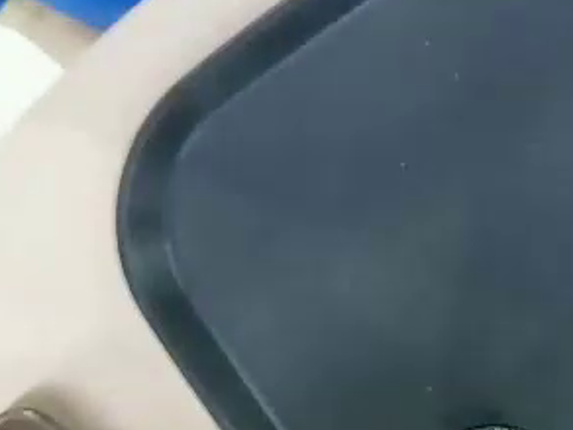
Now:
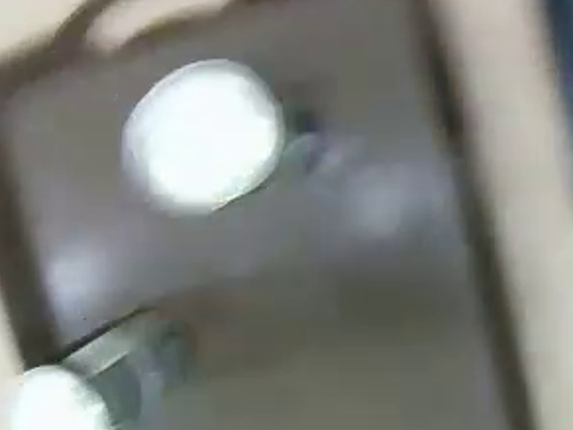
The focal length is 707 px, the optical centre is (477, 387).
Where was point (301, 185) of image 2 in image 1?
out of view
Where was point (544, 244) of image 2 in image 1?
out of view
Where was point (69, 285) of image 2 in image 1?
out of view
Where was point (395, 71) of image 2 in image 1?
out of view
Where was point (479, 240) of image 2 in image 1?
out of view
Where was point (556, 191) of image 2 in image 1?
out of view
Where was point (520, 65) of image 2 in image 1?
out of view
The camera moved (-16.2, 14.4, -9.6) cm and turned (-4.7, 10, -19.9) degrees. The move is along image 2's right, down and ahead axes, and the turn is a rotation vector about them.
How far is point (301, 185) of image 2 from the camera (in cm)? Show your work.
In image 1: out of view, so can't triangulate
Depth by eye ~ 34.7 cm
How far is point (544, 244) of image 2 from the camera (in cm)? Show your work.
In image 1: out of view, so can't triangulate
Depth by eye ~ 36.7 cm
